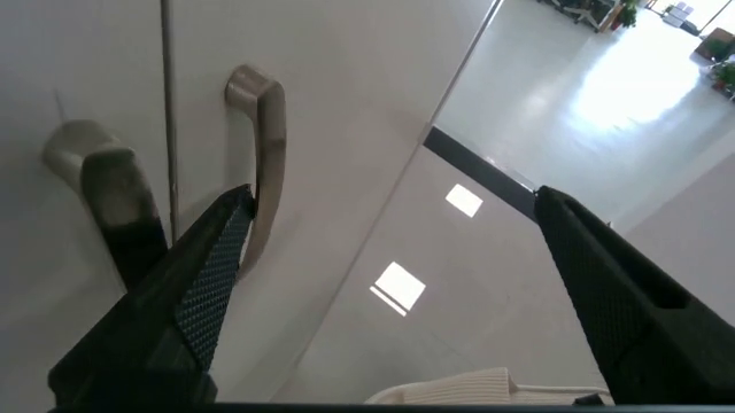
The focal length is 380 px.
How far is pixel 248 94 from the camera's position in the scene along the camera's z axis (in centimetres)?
10.2

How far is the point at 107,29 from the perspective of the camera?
6.9cm

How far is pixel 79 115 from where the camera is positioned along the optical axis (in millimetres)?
75

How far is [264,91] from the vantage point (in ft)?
0.34

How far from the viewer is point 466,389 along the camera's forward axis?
0.841 ft

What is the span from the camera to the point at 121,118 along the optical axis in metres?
0.08
